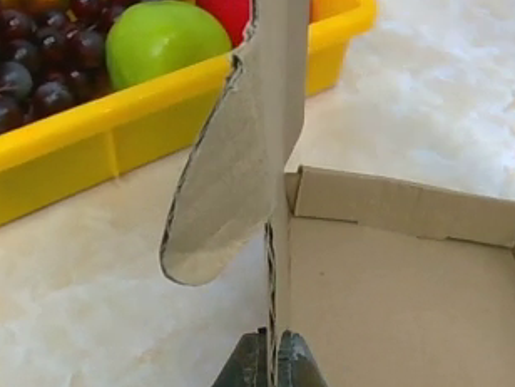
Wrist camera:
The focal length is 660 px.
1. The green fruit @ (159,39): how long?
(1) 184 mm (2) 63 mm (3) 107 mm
2
